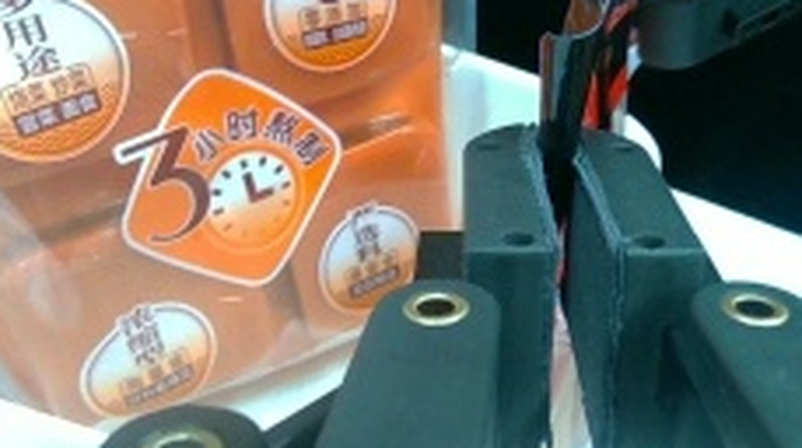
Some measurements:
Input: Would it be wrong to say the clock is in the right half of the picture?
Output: yes
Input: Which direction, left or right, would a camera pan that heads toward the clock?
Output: left
